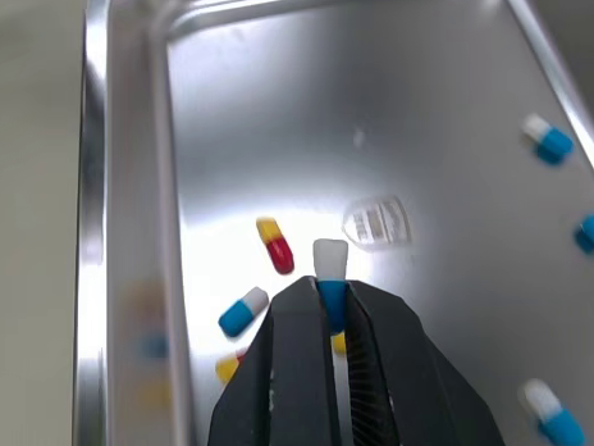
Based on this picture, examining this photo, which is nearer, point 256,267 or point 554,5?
point 256,267

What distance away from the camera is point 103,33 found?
20.6cm

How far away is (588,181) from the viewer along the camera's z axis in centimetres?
18.4

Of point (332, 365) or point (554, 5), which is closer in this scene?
point (332, 365)

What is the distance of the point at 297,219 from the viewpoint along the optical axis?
0.603ft

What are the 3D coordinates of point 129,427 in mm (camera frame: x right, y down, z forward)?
(-48, 58, 138)

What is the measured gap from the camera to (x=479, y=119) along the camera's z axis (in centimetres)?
20.1

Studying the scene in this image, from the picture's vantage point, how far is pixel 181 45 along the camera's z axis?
0.752 feet

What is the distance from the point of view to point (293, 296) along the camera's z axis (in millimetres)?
87

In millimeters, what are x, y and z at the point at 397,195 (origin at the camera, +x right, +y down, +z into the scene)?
(37, -10, 187)

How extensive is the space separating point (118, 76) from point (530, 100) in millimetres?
166

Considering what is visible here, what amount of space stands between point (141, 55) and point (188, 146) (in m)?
0.051

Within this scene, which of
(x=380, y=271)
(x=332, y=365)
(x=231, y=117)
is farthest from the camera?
(x=231, y=117)

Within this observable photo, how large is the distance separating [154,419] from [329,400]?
3.94 inches

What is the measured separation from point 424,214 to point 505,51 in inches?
3.44

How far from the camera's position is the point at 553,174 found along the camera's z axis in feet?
0.612

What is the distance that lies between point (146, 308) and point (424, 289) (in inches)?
3.65

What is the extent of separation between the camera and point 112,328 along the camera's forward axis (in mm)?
148

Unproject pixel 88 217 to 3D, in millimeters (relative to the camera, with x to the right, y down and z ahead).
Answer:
(-68, -2, 163)

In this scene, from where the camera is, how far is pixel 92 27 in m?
0.206

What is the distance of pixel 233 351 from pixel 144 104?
0.354ft

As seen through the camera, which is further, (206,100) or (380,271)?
(206,100)

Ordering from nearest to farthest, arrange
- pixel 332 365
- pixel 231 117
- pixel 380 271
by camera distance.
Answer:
pixel 332 365, pixel 380 271, pixel 231 117
